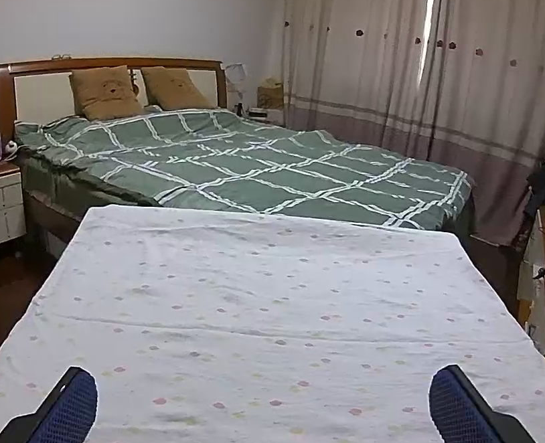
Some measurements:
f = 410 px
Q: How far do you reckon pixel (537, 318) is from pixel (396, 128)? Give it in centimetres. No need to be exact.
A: Looks like 242 cm.
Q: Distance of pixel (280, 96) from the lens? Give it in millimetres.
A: Close to 3722 mm.
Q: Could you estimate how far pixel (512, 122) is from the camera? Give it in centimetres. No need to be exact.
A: I'd estimate 270 cm.
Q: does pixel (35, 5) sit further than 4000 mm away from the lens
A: No
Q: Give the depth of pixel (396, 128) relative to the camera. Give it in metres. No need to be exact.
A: It's roughly 3.22 m from the lens.
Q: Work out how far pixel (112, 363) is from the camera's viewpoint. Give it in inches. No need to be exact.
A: Around 14 in.
